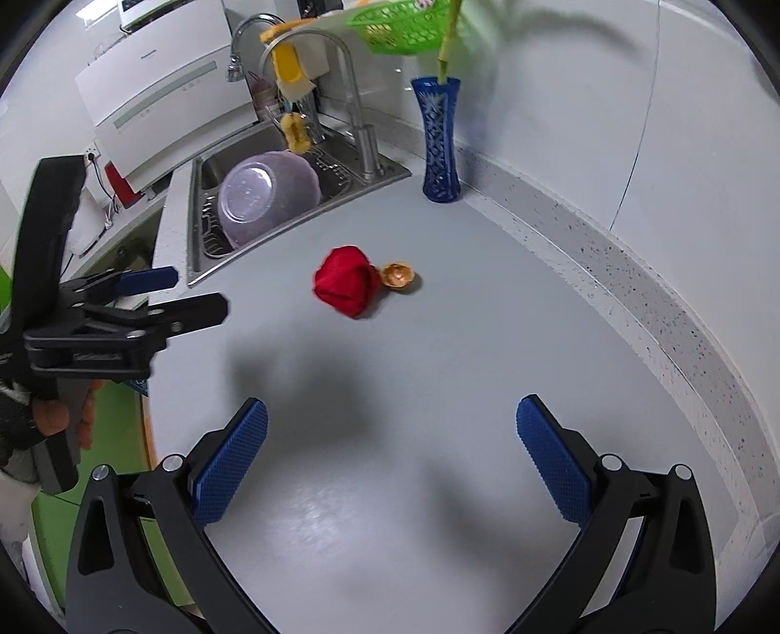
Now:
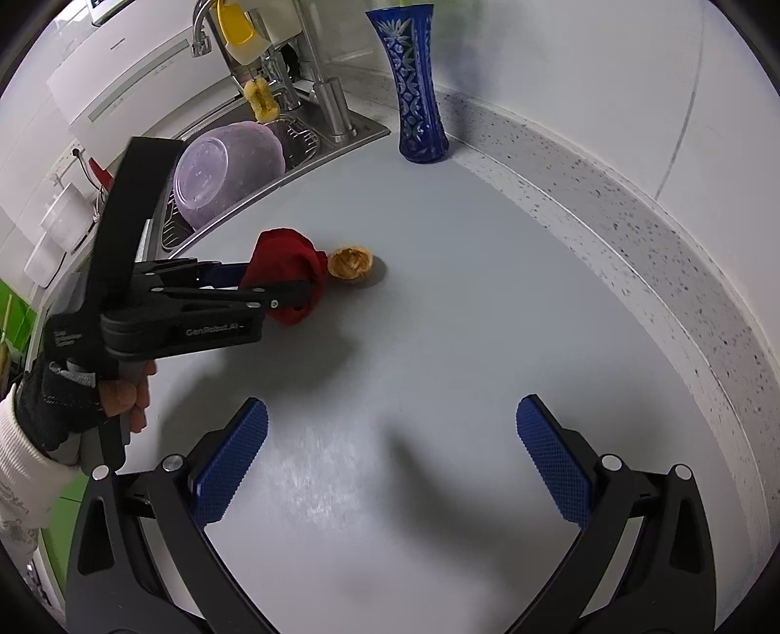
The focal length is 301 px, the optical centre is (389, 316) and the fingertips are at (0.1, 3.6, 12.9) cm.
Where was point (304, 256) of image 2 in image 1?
[366, 267]
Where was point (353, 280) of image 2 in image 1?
[399, 288]
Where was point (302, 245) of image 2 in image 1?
[363, 259]
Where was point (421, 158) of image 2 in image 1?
[441, 199]
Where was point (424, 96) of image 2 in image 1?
[447, 152]
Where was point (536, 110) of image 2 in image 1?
[528, 166]
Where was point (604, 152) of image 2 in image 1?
[573, 197]
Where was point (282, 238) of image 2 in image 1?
[351, 253]
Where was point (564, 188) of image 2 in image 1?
[546, 224]
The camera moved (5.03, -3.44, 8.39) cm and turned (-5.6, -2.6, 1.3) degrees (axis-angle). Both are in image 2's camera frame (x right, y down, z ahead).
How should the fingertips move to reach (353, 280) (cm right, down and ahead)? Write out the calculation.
Match in image 1: (399, 288)
Lens distortion: small
With the camera's turn undone = (399, 288) rotated by (5.6, 2.6, -1.3) degrees = (412, 257)
Disparity in x = 412 - 353 = 59 px
Pixels from centre = 412 - 389 = 23 px
Depth = (focal length * move right - pixels from centre * move ahead) / disparity = (301 * 5.03 - 23 * 8.39) / 59 = (1514.03 - 192.97) / 59 = 1321.06 / 59 = 22.4 cm
Right of the camera = (x - centre x) * depth / focal length = (353 - 389) * 22.4 / 301 = -2.7 cm
Down from the camera = (y - centre y) * depth / focal length = (280 - 316) * 22.4 / 301 = -2.7 cm
Offset = (right, down, depth) - fingertips = (-2.7, -2.7, 22.4) - (0.1, 3.6, 12.9) = (-2.8, -6.3, 9.5) cm
If I closed now, would that point be between the fingertips? no
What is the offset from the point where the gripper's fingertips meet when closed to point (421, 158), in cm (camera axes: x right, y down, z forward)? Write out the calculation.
Match in image 1: (441, 199)
Lens distortion: significant, but it mostly cancels in the depth
With the camera's turn undone = (441, 199) rotated by (5.6, 2.6, -1.3) degrees = (455, 161)
Disparity in x = 455 - 421 = 34 px
Pixels from centre = 455 - 389 = 66 px
Depth = (focal length * move right - pixels from centre * move ahead) / disparity = (301 * 5.03 - 66 * 8.39) / 34 = (1514.03 - 553.74) / 34 = 960.29 / 34 = 28.2 cm
Right of the camera ≈ 3.4 cm
Down from the camera ≈ -16.5 cm
Offset = (right, down, depth) - fingertips = (3.4, -16.5, 28.2) - (0.1, 3.6, 12.9) = (3.3, -20.1, 15.3) cm
If I closed now, would that point be between the fingertips? no
